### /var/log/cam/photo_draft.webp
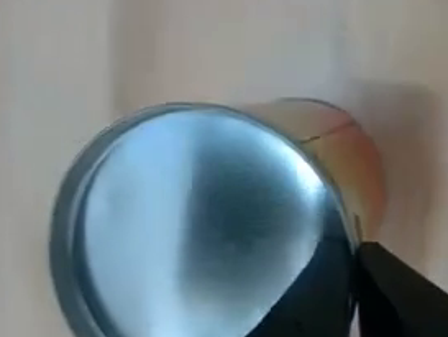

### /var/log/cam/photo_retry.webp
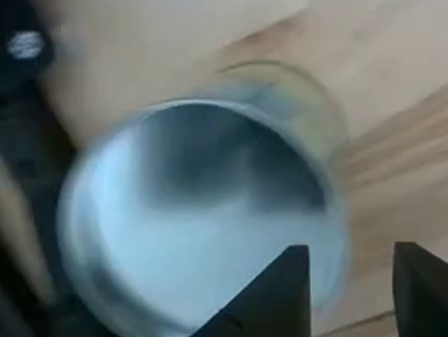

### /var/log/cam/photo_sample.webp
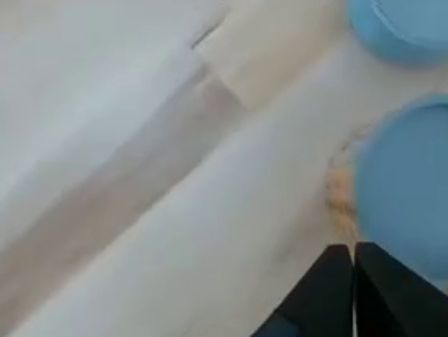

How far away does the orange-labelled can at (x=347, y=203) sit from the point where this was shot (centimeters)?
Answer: 18.1 cm
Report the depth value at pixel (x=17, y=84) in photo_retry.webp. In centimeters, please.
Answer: 21.4 cm
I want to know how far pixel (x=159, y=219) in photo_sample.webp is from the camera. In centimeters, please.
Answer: 22.8 cm
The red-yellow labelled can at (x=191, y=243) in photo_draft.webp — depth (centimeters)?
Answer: 12.3 cm
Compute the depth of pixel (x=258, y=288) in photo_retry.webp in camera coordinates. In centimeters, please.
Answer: 8.3 cm
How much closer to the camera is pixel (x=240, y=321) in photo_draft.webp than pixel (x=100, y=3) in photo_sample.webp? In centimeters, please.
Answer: 11.1 cm
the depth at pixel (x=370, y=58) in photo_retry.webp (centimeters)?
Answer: 20.4 cm
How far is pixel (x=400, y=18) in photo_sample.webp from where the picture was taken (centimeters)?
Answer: 20.1 cm
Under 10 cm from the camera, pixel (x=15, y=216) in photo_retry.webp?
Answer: no
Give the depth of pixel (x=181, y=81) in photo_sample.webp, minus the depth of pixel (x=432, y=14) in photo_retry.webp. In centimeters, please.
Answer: 3.5 cm
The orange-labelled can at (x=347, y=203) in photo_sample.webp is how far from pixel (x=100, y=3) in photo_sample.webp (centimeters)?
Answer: 13.3 cm
